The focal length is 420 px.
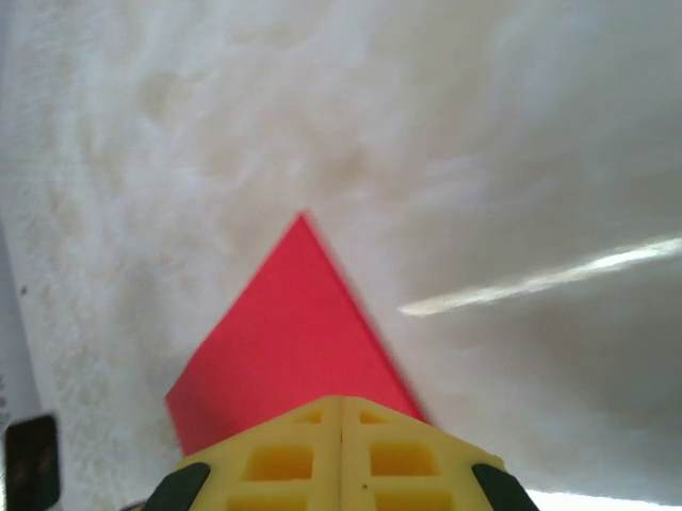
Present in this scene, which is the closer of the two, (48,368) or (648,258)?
(648,258)

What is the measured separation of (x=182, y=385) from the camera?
0.240m

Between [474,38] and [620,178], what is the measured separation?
4.7 centimetres

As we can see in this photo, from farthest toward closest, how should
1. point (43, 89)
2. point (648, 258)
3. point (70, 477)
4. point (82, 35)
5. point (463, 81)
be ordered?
point (70, 477) → point (43, 89) → point (82, 35) → point (463, 81) → point (648, 258)

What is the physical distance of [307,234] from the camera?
0.149 metres

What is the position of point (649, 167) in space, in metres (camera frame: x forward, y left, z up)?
(0.079, -0.059, 0.018)

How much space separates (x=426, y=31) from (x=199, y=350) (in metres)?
0.182

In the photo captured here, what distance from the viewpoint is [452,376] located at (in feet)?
0.377

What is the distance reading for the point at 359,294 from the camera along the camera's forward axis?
135 mm

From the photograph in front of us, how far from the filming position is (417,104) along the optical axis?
11.2 centimetres

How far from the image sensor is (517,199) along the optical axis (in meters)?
0.097

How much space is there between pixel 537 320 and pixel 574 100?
0.049 metres

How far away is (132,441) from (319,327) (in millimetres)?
257

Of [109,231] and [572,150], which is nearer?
[572,150]

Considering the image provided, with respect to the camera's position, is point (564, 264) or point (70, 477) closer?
point (564, 264)

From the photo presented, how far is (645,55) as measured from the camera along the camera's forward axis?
0.255ft

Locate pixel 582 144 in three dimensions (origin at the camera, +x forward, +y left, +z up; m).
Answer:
(0.087, -0.050, 0.024)

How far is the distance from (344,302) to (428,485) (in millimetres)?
85

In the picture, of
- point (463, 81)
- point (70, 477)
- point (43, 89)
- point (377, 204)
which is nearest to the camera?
point (463, 81)

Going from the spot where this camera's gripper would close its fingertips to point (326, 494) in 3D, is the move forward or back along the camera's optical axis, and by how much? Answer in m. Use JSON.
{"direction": "back", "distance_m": 0.037}

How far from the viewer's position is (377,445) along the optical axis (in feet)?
0.230

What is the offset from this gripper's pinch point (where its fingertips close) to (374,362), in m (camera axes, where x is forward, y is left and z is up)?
(0.041, -0.010, 0.003)

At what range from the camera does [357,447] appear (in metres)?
0.068

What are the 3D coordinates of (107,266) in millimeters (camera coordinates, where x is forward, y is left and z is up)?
(307, 173, -5)

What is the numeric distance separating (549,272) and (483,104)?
0.042m

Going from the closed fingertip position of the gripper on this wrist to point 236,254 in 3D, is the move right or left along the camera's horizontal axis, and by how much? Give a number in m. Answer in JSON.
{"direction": "left", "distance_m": 0.047}

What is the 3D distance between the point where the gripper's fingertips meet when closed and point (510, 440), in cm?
4.5
